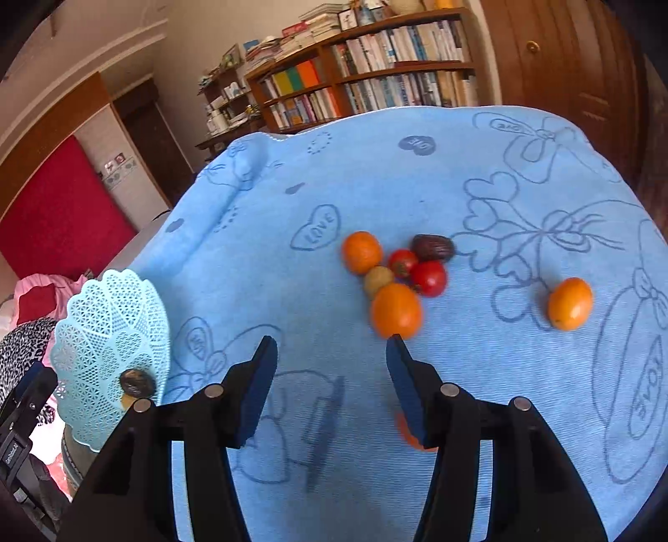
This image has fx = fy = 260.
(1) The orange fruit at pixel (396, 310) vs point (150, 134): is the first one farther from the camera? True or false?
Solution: false
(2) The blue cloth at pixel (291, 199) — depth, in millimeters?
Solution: 360 millimeters, roughly.
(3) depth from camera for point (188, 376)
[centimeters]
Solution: I'd estimate 21.0 centimeters.
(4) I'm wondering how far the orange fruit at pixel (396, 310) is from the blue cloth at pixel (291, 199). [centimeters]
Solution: They're about 25.6 centimeters apart.
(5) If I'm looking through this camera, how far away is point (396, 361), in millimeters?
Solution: Approximately 100 millimeters.
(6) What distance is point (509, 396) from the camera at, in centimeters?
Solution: Around 12.3 centimeters.
